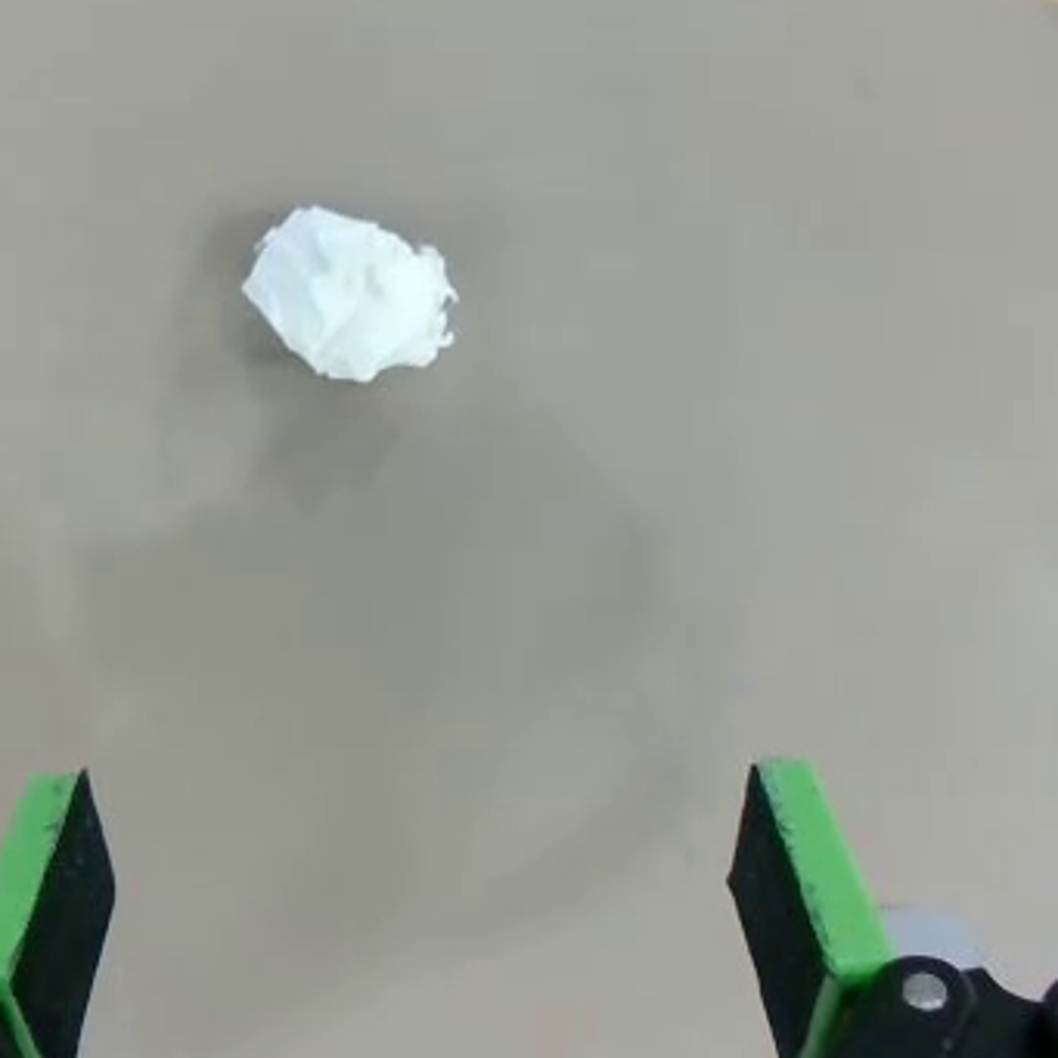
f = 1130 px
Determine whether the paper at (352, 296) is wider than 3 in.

no

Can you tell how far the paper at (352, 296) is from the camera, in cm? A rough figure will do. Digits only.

28

